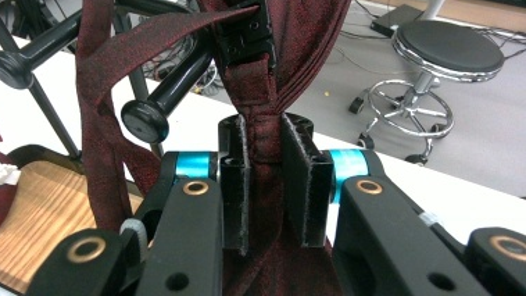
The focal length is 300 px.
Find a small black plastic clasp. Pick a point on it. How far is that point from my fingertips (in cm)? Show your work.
Where the fingertips would meet: pixel (255, 146), depth ~ 11.2 cm
Small black plastic clasp: pixel (244, 35), depth ~ 9.3 cm
Forward = object depth - fingertip depth = 9.3 - 11.2 = -1.9 cm
Right of the fingertips ~ -0.5 cm
Down from the fingertips ~ -3.5 cm
Straight-line distance = sqrt(forward**2 + right**2 + down**2) = sqrt((-1.9)**2 + (-0.5)**2 + (-3.5)**2) = 4.0 cm
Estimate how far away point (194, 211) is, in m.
0.060
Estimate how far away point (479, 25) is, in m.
2.043
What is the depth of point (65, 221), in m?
0.238
